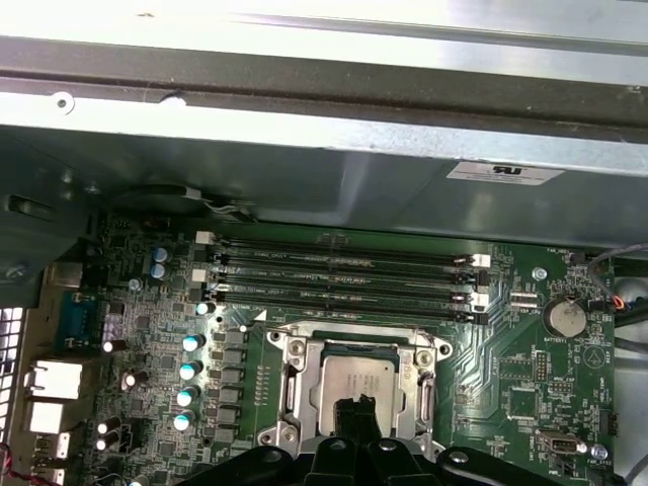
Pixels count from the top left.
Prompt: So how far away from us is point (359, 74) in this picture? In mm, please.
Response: It's 80 mm away.

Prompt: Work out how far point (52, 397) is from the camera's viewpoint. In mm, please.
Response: Somewhere near 194 mm.

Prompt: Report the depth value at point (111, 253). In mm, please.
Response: Around 228 mm.

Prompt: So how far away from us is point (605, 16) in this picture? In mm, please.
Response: It's roughly 270 mm from the lens.

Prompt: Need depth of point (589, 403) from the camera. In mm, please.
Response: Around 219 mm.

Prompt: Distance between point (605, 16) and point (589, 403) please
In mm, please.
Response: I get 253 mm.

